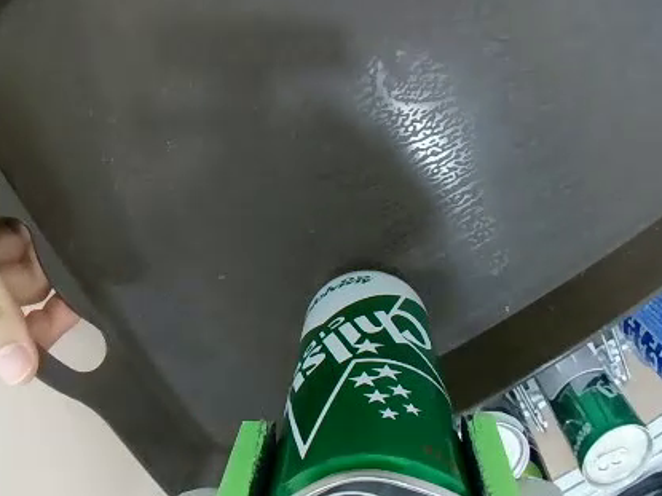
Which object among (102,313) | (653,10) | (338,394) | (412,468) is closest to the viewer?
(412,468)

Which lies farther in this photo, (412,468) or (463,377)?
(463,377)

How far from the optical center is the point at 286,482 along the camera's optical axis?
11.3 centimetres

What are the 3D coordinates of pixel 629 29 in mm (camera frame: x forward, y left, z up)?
(216, -130, 95)

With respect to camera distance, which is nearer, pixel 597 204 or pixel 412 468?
pixel 412 468

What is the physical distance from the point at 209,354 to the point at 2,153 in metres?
0.142

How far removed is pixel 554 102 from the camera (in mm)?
227

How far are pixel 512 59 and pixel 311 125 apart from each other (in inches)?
3.48

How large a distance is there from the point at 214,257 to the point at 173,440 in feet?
0.319

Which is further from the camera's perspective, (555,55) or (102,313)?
(102,313)

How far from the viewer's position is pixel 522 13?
0.217 m

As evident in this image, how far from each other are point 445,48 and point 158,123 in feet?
0.410

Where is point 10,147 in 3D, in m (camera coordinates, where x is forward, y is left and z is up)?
(0.244, 0.152, 0.050)

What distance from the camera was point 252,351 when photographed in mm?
266

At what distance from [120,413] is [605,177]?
0.813 feet

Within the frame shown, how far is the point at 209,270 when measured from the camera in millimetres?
256

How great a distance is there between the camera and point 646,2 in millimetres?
212

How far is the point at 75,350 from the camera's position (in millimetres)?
262

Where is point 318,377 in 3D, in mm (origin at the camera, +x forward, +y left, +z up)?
(151, 3, -34)

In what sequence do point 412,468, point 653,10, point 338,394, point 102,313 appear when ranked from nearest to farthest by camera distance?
1. point 412,468
2. point 338,394
3. point 653,10
4. point 102,313

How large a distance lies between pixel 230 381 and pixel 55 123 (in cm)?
14.9

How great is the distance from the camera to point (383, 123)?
0.234m

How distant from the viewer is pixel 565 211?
23.9cm
